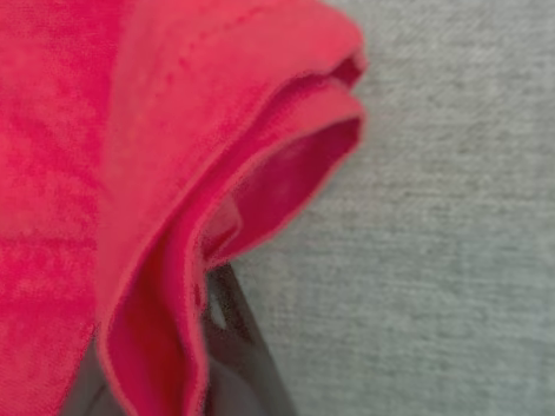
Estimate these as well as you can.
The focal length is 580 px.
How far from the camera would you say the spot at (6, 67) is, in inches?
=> ~4.0 in.
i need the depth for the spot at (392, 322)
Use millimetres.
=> ~100 mm.
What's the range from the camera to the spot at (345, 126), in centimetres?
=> ~9.5 cm.
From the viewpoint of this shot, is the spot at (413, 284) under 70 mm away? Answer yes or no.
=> No.
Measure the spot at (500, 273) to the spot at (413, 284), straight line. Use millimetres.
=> ~13 mm.
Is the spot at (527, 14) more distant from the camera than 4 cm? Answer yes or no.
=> Yes.
